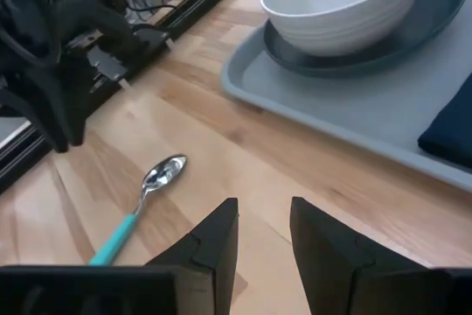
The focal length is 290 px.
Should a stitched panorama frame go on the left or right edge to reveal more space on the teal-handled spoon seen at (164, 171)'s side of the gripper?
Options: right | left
left
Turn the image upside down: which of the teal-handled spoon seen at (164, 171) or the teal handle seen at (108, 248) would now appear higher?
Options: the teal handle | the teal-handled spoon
the teal handle
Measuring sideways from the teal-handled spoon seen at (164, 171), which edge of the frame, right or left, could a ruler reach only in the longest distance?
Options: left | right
right
